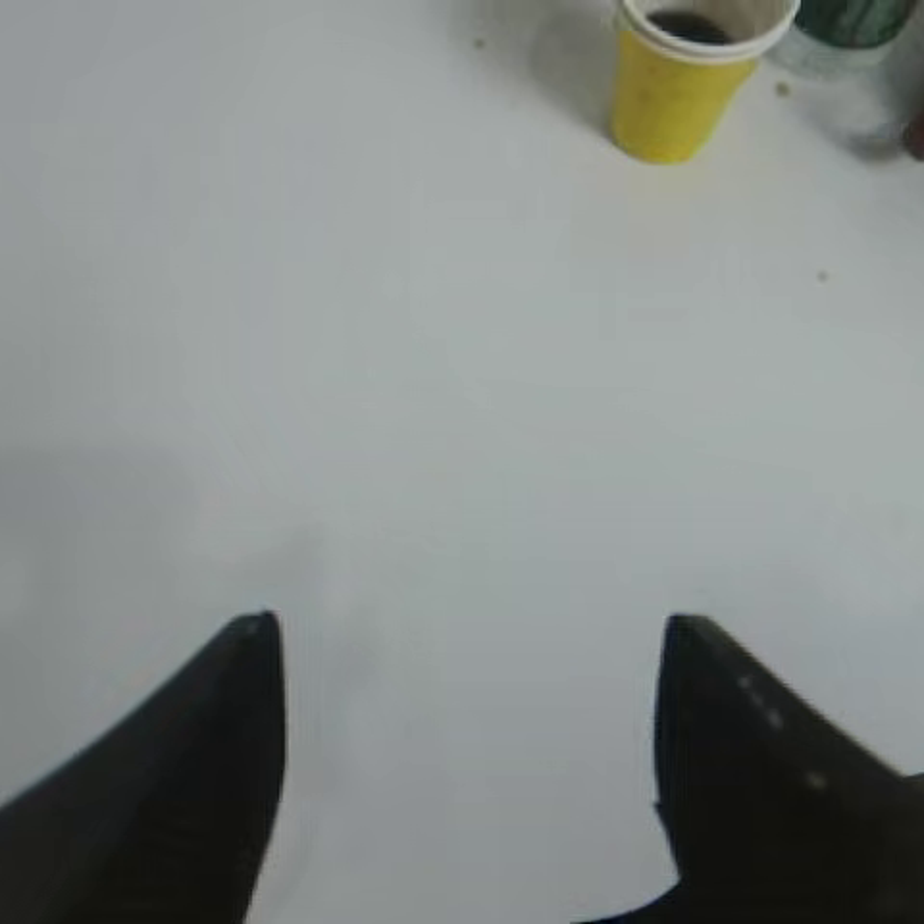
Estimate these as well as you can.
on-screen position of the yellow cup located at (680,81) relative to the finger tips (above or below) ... Above.
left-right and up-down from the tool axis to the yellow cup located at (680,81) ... 9 centimetres to the right, 7 centimetres up.
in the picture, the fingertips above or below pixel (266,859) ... Above.
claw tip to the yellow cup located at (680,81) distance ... 32 centimetres.
